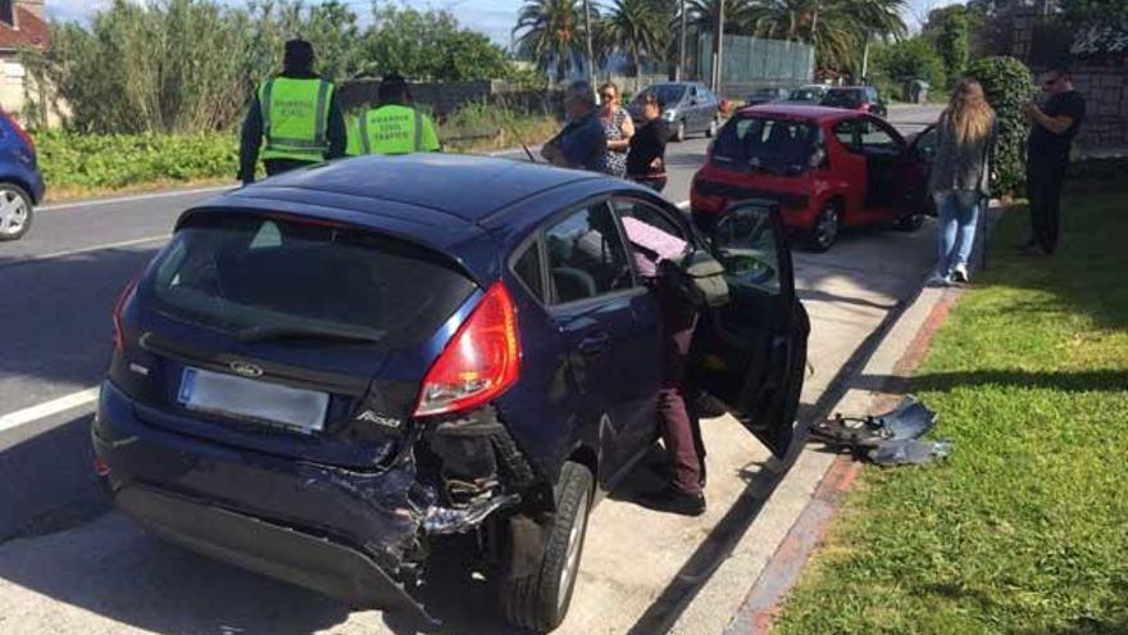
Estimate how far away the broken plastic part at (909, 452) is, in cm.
502.7
